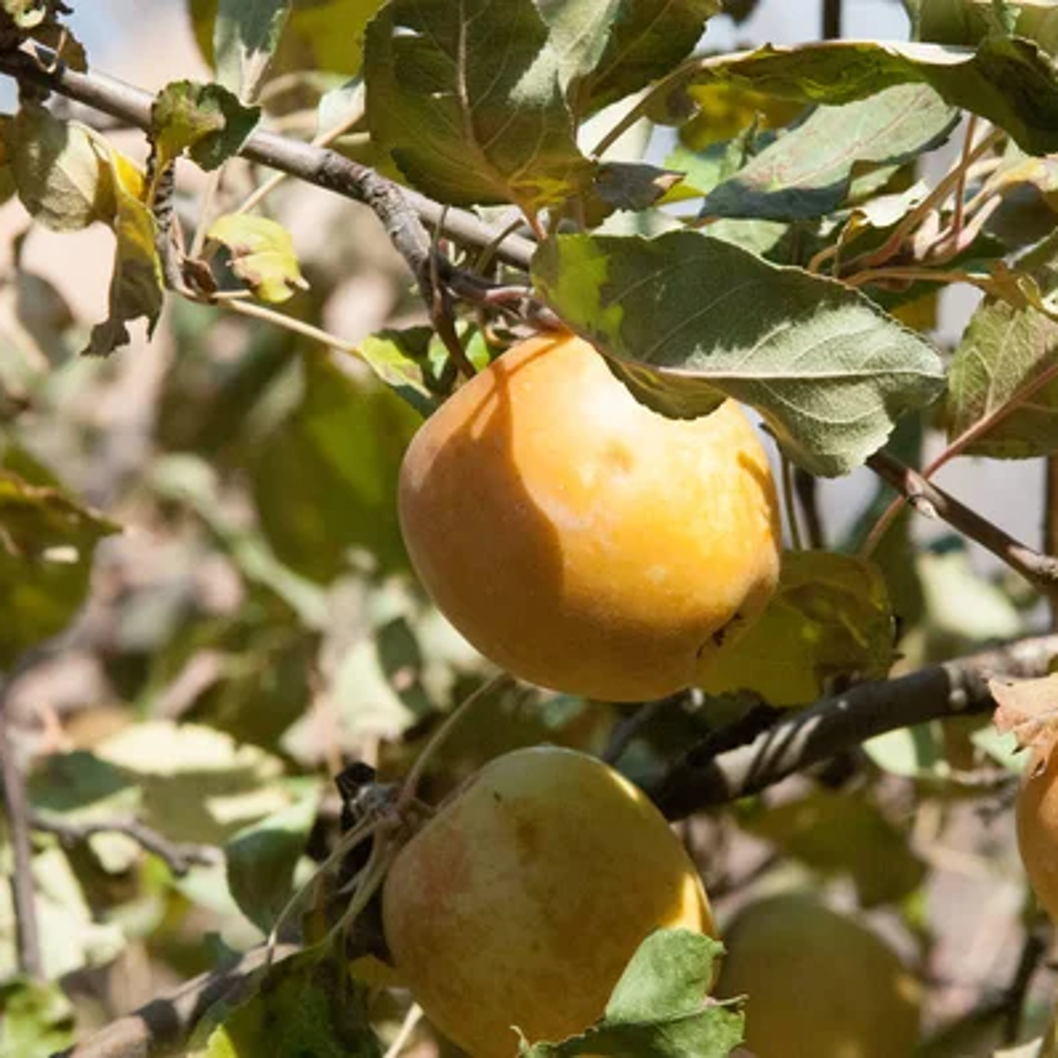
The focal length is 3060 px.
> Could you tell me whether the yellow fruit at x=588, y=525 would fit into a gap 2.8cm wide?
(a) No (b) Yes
(a) No
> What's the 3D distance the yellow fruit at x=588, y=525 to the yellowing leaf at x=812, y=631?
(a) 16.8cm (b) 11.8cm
(b) 11.8cm
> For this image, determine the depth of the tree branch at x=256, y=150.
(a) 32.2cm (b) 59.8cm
(b) 59.8cm
